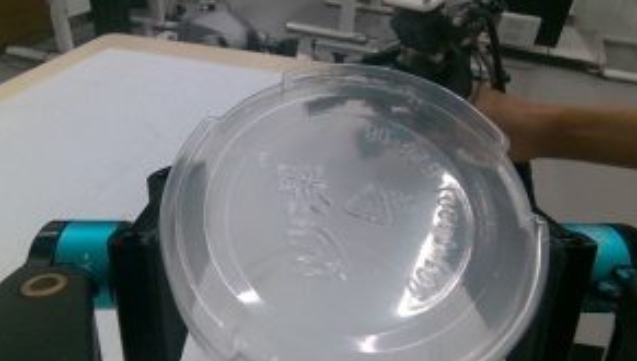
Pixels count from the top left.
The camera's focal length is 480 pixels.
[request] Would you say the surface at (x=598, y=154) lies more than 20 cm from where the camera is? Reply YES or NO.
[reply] YES
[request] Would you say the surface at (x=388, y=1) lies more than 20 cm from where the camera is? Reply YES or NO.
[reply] YES
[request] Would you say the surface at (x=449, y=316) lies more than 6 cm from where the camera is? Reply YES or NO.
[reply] YES
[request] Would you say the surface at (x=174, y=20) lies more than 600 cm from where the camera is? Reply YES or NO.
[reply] NO
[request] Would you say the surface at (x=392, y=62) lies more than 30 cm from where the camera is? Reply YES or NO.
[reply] YES
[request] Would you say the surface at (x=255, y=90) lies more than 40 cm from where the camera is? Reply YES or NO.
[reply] YES
